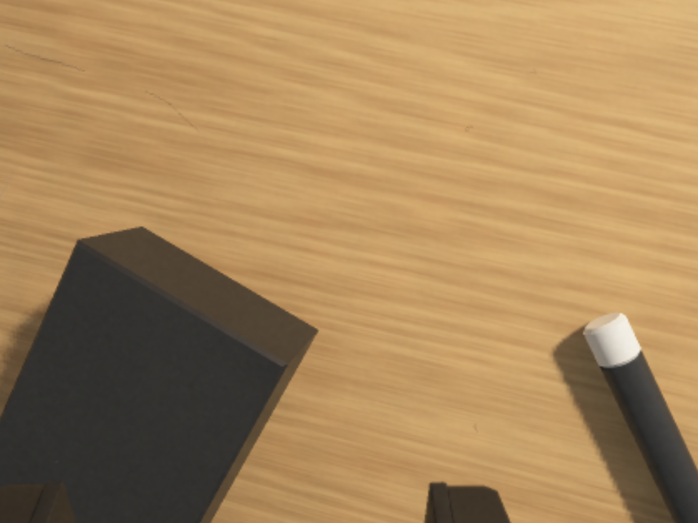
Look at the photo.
[request] What is the distance between the camera and the block at (x=135, y=428), in cm? A rough figure will do.
[reply] Around 16 centimetres.
[request] Tell me how far into the scene point (x=352, y=380) sits, measured from the camera. Report lengths in cm. A rough figure will do.
[reply] About 18 centimetres from the camera.
[request] Tell me how far into the scene point (x=555, y=328) sits, measured from the camera. Report lengths in cm. A rough figure will do.
[reply] That's 17 centimetres.
